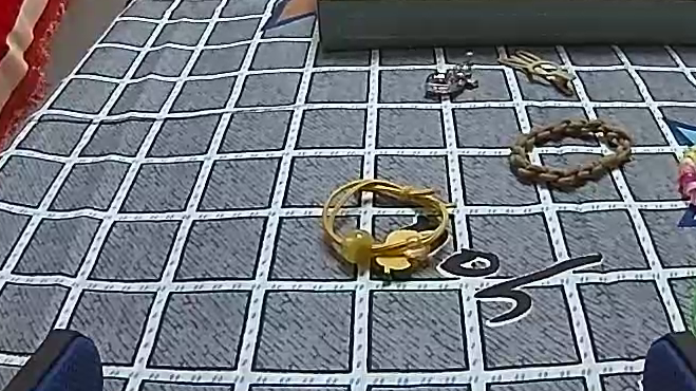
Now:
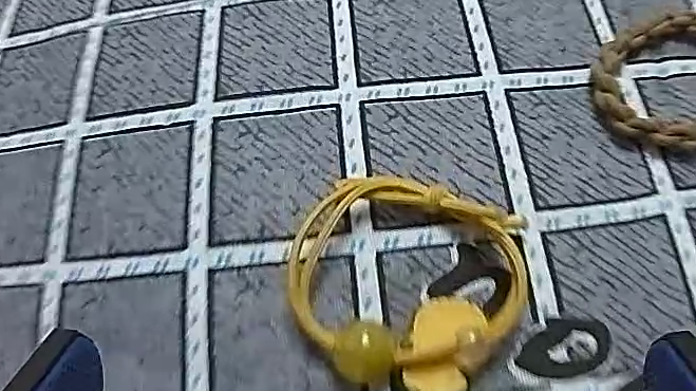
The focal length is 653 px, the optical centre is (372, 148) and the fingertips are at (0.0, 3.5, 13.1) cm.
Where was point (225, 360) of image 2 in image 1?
[282, 254]
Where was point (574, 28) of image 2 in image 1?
[508, 130]
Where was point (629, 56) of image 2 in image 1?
[538, 142]
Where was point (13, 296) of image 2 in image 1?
[160, 224]
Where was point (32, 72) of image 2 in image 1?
[184, 131]
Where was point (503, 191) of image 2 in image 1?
[447, 196]
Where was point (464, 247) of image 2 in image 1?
[421, 217]
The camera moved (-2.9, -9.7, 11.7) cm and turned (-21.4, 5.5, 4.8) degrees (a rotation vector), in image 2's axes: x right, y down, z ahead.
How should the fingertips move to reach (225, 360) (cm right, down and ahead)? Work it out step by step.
Match in image 1: (282, 254)
Lens distortion: large, but it mostly cancels out here
Without the rotation = (282, 254) rotated by (21.4, -5.5, -4.8) degrees = (214, 17)
Disparity in y = 17 − 360 = -343 px
Pixels from centre = 17 − 148 = -131 px
Depth = (focal length × move down − pixels from centre × move ahead) / disparity = (653 × (-9.7) − (-131) × 11.7) / (-343) = (-6334.1 − (-1532.7)) / (-343) = -4801.4 / (-343) = 14.0 cm
Right of the camera ≈ -3.3 cm
Down from the camera ≈ 4.8 cm
From the fingertips = (right, down, depth) − fingertips = (-3.3, 4.8, 14.0) − (0.0, 3.5, 13.1) = (-3.3, 1.3, 0.9) cm
Between the fingers? maybe
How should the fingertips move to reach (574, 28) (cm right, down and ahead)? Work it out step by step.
Match in image 1: (508, 130)
Lens distortion: small
Without the rotation = (508, 130) rotated by (21.4, -5.5, -4.8) degrees = (439, -136)
Disparity in y = -136 − 28 = -164 px
Pixels from centre = -136 − 148 = -284 px
Depth = (focal length × move down − pixels from centre × move ahead) / disparity = (653 × (-9.7) − (-284) × 11.7) / (-164) = (-6334.1 − (-3322.8)) / (-164) = -3011.3 / (-164) = 18.4 cm
Right of the camera ≈ 6.0 cm
Down from the camera ≈ -3.6 cm
From the fingertips = (right, down, depth) − fingertips = (6.0, -3.6, 18.4) − (0.0, 3.5, 13.1) = (6.0, -7.1, 5.3) cm
Between the fingers? no
